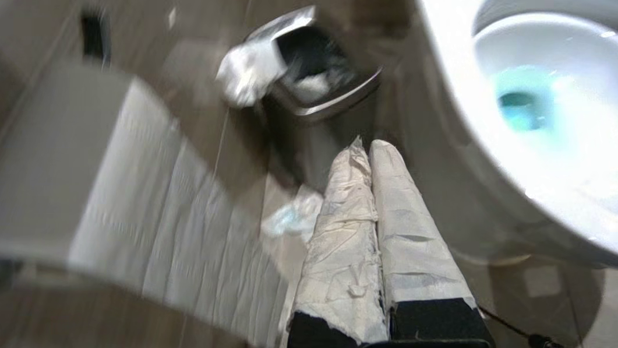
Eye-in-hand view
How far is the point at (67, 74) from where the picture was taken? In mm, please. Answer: 193 millimeters
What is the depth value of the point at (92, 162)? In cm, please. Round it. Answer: 18 centimeters
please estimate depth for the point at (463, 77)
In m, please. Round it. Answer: 0.44 meters
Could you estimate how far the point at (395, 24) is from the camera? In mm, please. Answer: 1083 millimeters
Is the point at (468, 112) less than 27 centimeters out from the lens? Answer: No
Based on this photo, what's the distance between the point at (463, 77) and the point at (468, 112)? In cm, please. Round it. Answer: 5 centimeters
